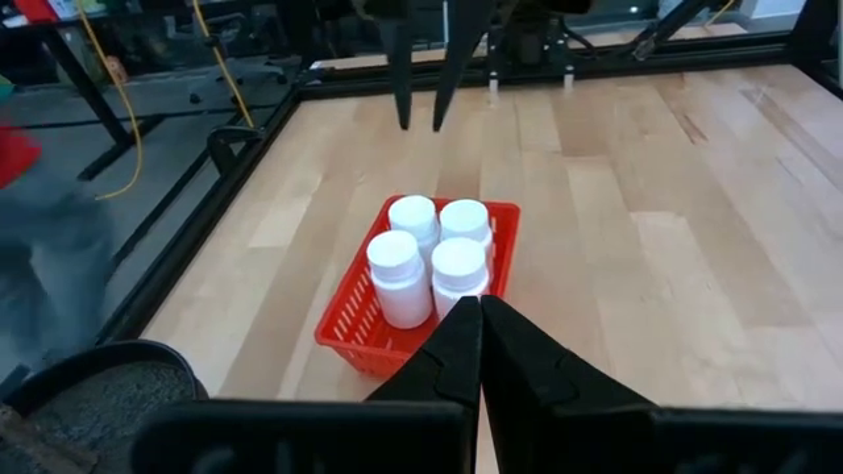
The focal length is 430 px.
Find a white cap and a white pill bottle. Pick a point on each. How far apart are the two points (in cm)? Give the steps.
White cap: pixel (457, 258), depth ≈ 29.0 cm
White pill bottle: pixel (397, 263), depth ≈ 29.5 cm
Gap in the image plane ≈ 4.2 cm
Depth gap = 29.5 - 29.0 = 0.5 cm
Total distance = √(gap in the image plane² + depth gap²) = √(4.2² + 0.5²) = 4.2 cm
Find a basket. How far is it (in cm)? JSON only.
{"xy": [376, 354], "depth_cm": 26.4}
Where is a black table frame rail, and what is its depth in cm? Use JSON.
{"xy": [797, 46], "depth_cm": 57.2}
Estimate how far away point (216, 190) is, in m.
0.500
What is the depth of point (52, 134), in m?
3.024
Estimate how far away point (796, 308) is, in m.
0.310
